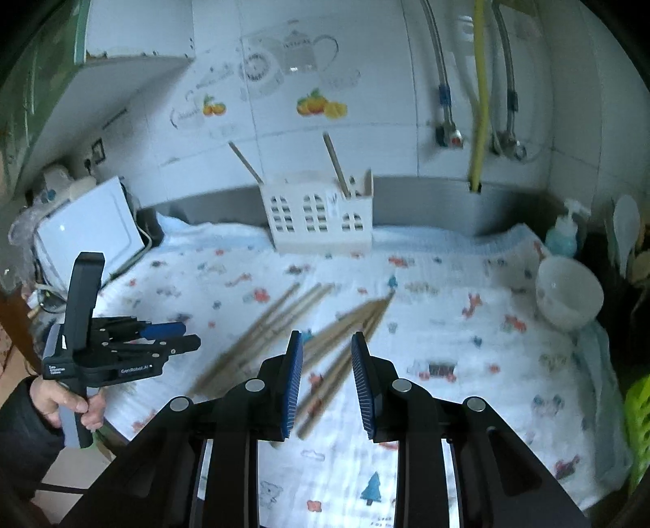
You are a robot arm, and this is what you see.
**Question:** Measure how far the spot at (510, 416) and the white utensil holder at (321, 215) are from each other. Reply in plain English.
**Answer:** ~39.6 centimeters

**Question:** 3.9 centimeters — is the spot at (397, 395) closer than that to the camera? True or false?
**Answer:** false

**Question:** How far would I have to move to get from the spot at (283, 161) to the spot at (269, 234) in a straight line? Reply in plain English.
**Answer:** It's about 16.2 centimeters.

